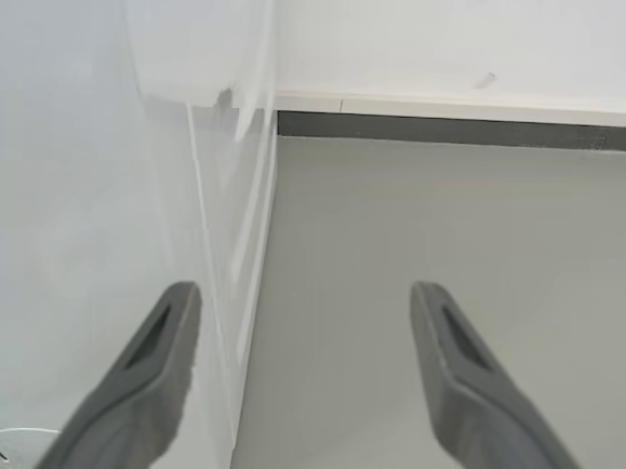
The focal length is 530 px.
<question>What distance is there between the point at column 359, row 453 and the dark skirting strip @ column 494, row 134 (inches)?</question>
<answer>23 inches</answer>
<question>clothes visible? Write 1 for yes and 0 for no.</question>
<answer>0</answer>
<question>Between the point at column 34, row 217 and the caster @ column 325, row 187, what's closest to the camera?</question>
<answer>not visible</answer>
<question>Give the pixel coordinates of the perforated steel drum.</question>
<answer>no perforated steel drum visible</answer>
